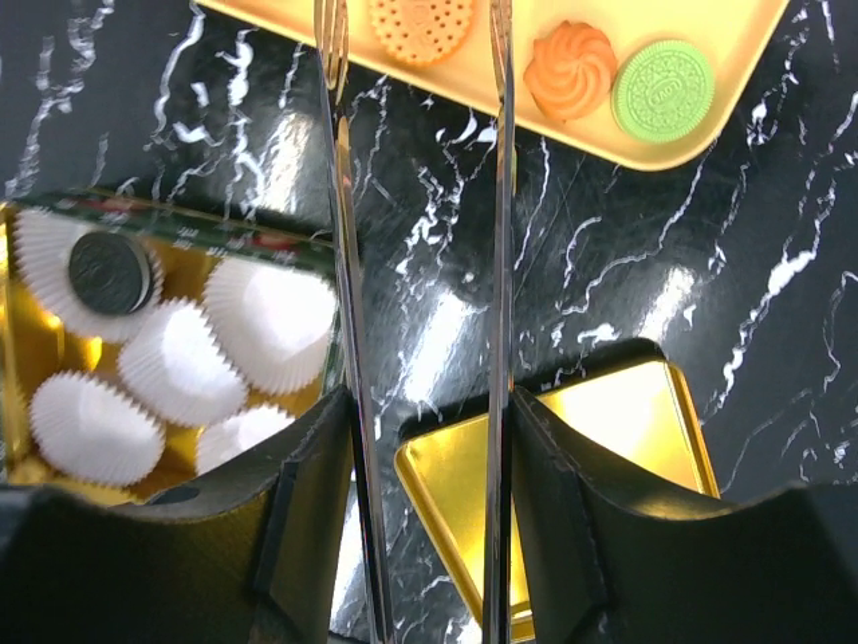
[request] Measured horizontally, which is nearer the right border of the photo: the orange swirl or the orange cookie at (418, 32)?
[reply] The orange swirl.
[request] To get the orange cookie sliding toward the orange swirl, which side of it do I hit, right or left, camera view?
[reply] Left.
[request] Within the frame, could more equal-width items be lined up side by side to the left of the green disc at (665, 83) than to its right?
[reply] Yes.
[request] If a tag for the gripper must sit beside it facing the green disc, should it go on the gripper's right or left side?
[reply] Right.
